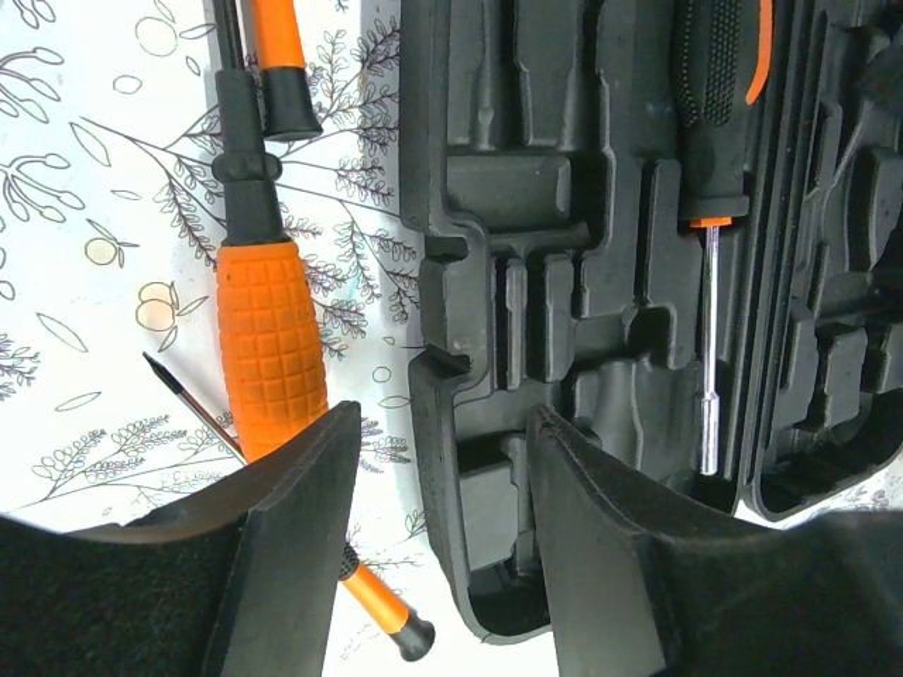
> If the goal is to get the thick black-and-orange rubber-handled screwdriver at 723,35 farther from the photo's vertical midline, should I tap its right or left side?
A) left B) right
A
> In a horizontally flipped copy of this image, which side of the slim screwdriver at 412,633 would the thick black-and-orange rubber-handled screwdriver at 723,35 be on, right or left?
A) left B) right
A
